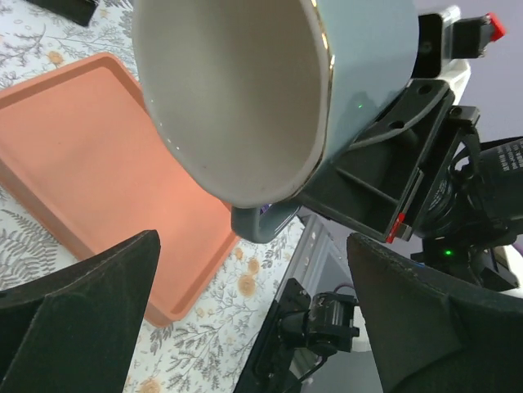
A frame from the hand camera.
- the mug observed depth: 13 cm.
- forward distance from the jaw tips along the approach axis to the tray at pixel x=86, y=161: 22 cm.
- gripper lateral delta to the tray: Left 22 cm.
